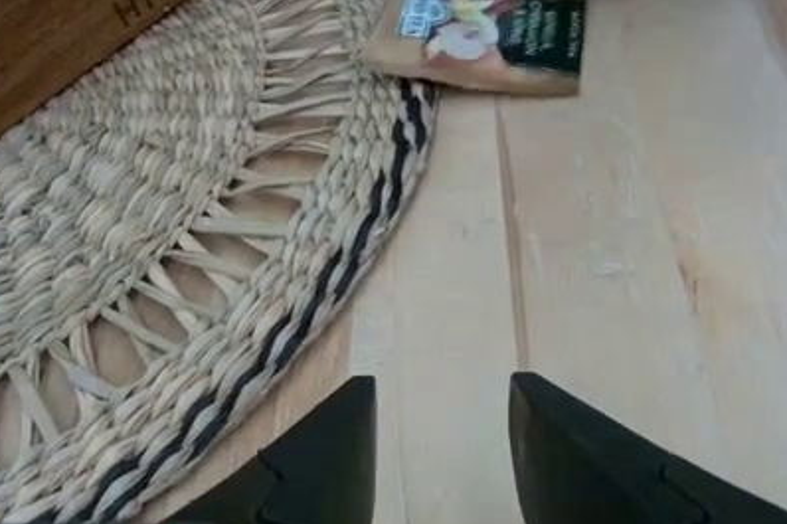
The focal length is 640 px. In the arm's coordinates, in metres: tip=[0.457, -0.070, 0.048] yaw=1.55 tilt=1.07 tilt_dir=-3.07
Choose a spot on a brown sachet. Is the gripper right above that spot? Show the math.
Brown sachet: pixel (477, 30)
Going straight down, the gripper lands at: (467, 508)
Offset right in the picture ≈ 0.018 m
Offset up in the picture ≈ 0.170 m
Picture right, in the arm's axes = (cos(yaw), sin(yaw)) = (cos(1.55), sin(1.55)) = (0.021, 1.000)
Picture up, in the arm's axes = (-sin(yaw), cos(yaw)) = (-1.000, 0.021)
Move = offset right * picture right + offset up * picture up = 0.018 * (0.021, 1.000) + 0.170 * (-1.000, 0.021) = (-0.170, 0.022) m
Goal = tip + move = (0.457, -0.070) + (-0.170, 0.022) = (0.287, -0.048) m
Length of the move = sqrt((-0.170)^2 + 0.022^2) = 0.171 m
Lined up (within 0.02 m)? 0.171 >= 0.02, so no
